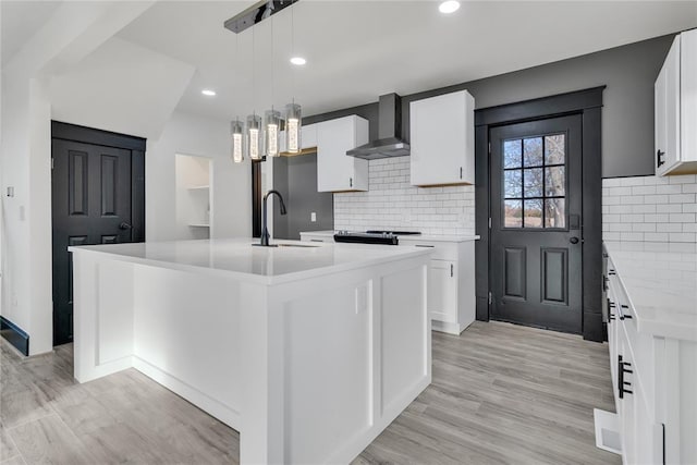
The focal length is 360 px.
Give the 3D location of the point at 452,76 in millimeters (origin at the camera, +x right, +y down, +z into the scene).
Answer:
(1044, -1563, 3621)

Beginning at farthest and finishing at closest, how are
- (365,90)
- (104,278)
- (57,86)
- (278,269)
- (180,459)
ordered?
1. (365,90)
2. (57,86)
3. (104,278)
4. (180,459)
5. (278,269)

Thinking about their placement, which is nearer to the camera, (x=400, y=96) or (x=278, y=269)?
(x=278, y=269)

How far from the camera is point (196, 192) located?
592 centimetres

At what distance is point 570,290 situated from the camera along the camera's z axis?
10.8 feet

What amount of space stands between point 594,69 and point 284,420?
3651 millimetres

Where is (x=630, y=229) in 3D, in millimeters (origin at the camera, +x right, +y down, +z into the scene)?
(2325, -27, 2979)

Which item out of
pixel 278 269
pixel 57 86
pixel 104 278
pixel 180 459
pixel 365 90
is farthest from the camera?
pixel 365 90

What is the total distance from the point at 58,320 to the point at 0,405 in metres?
1.28

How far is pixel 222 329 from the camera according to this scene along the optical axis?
182 centimetres

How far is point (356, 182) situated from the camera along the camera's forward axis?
4328mm

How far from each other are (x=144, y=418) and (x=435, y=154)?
3164mm

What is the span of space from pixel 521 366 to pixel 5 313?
14.6 feet

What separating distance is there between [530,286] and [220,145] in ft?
14.7

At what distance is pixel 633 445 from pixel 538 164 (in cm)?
285

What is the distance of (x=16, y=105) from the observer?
10.0 feet

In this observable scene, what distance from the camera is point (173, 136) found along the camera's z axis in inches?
185

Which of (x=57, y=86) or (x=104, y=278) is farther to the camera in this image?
(x=57, y=86)

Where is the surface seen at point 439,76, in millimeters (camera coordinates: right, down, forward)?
(914, -1566, 3627)

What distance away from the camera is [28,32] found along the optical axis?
9.07 feet

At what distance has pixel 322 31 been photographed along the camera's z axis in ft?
9.11

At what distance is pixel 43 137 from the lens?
2.90m

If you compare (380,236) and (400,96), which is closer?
(380,236)
